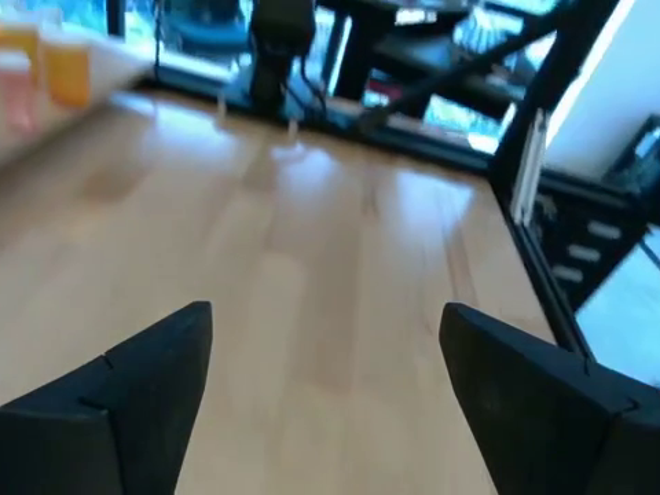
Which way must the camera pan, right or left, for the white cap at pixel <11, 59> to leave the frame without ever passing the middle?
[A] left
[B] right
B
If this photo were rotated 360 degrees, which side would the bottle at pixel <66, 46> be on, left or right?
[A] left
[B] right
A
